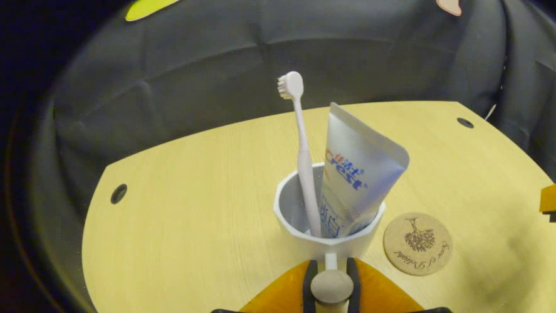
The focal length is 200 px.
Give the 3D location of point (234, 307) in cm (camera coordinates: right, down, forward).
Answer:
(-5.3, 15.0, 12.9)

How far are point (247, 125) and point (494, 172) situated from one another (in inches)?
19.44

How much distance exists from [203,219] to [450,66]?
2.768ft

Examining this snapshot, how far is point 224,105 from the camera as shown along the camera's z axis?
51.3 centimetres

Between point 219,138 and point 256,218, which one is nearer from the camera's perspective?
point 256,218

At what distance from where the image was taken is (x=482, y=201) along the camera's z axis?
0.15 metres

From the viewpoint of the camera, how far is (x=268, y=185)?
253 millimetres

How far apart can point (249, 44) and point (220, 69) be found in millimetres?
100

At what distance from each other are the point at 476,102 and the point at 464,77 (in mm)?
195

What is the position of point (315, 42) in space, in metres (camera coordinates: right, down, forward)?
(0.071, -0.330, 0.422)

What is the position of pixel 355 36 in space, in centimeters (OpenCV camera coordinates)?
(17.3, -36.7, 40.7)

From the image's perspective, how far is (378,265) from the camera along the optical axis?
141 mm

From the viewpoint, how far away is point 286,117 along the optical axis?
1.348 feet

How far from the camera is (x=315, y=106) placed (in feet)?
1.74

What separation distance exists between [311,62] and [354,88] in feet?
0.49

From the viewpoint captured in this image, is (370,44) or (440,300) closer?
(440,300)

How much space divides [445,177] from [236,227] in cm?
28.5

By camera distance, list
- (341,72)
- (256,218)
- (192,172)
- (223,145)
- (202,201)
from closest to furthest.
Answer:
(256,218), (202,201), (192,172), (223,145), (341,72)

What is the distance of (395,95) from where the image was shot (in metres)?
0.52

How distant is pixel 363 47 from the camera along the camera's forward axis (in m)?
0.43

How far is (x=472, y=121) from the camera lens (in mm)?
336

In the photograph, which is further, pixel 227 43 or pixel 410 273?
pixel 227 43

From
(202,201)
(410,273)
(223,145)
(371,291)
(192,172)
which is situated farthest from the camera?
(223,145)
